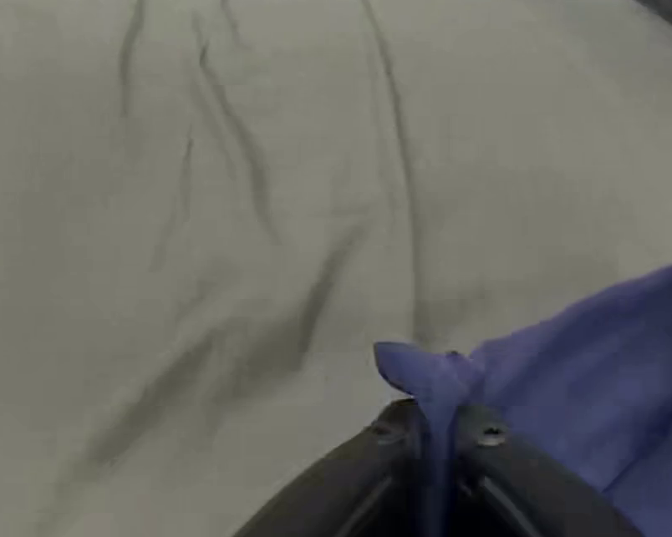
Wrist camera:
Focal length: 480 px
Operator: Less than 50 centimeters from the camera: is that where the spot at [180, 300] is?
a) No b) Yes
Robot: b)
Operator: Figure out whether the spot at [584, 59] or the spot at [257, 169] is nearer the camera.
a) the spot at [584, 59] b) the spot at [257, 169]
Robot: b)
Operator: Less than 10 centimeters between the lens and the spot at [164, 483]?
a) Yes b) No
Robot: b)
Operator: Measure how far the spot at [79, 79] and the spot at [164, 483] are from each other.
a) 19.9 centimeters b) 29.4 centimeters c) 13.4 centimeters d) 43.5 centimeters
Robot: d)
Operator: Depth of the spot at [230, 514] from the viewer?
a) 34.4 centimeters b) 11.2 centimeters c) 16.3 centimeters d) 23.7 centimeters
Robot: d)
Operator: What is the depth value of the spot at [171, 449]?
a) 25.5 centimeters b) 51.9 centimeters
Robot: a)
